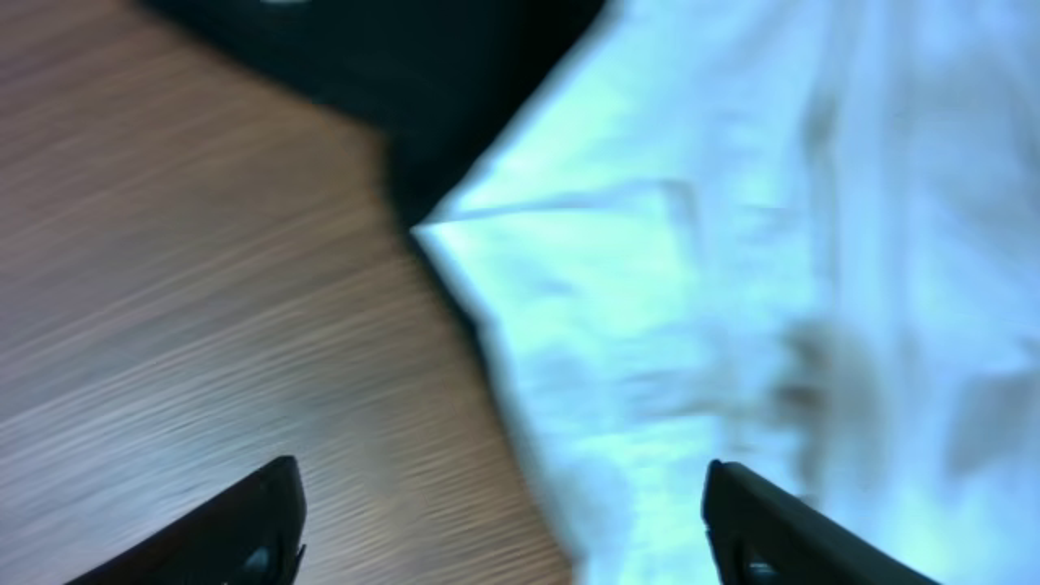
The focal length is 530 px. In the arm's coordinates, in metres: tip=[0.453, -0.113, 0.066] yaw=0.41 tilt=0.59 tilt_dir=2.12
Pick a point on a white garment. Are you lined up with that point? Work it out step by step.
White garment: pixel (629, 462)
Going straight down, the gripper lands at: (536, 437)
Gap right in the picture ≈ 0.029 m
Gap up in the picture ≈ -0.007 m
Picture right, in the arm's axes = (cos(yaw), sin(yaw)) = (cos(0.41), sin(0.41)) = (0.917, 0.399)
Picture up, in the arm's axes = (-sin(yaw), cos(yaw)) = (-0.399, 0.917)
Move = gap right × picture right + gap up × picture up = 0.029 × (0.917, 0.399) + (-0.007) × (-0.399, 0.917) = (0.029, 0.005) m
New position = tip + move = (0.453, -0.113) + (0.029, 0.005) = (0.482, -0.108) m
Distance to move = √(0.029² + 0.005²) = 0.029 m
Lined up (within 0.02 m)? 0.029 ≥ 0.02, so no
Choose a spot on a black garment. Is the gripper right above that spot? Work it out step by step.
Black garment: pixel (424, 67)
Going straight down, the gripper lands at: (536, 437)
Gap right in the picture ≈ -0.038 m
Gap up in the picture ≈ 0.122 m
Picture right, in the arm's axes = (cos(yaw), sin(yaw)) = (cos(0.41), sin(0.41)) = (0.917, 0.399)
Picture up, in the arm's axes = (-sin(yaw), cos(yaw)) = (-0.399, 0.917)
Move = gap right × picture right + gap up × picture up = -0.038 × (0.917, 0.399) + 0.122 × (-0.399, 0.917) = (-0.084, 0.097) m
New position = tip + move = (0.453, -0.113) + (-0.084, 0.097) = (0.369, -0.016) m
Distance to move = √((-0.084)² + 0.097²) = 0.128 m
Lined up (within 0.02 m)? 0.128 ≥ 0.02, so no
